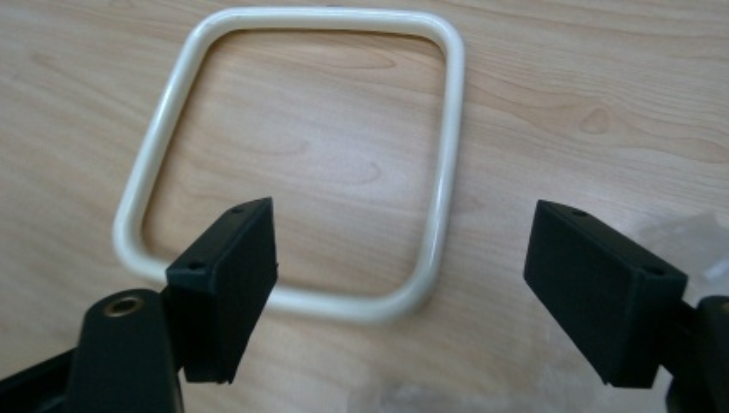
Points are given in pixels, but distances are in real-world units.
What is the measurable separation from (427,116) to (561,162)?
6.7 centimetres

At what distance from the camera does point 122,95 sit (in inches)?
9.04

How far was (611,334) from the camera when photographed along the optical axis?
0.071m

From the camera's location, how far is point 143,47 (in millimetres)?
240

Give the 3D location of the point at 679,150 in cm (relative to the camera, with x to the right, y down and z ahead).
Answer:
(14.2, -2.5, 16.7)

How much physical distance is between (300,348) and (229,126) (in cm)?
12.5

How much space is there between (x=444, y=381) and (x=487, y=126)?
119mm

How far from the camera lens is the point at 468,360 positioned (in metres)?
0.153

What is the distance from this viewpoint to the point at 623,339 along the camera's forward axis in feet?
0.224

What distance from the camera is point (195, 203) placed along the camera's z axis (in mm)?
197

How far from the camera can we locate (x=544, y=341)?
0.495 feet

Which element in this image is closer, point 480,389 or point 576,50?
point 480,389

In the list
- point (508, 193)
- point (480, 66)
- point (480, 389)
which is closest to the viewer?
point (480, 389)

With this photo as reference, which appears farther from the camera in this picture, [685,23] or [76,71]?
[76,71]

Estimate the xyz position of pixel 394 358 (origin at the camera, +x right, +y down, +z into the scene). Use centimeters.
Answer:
(1.3, 6.5, 15.8)

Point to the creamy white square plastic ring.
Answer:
(296, 147)

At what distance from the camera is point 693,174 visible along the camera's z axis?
163mm

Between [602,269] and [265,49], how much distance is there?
0.697 feet
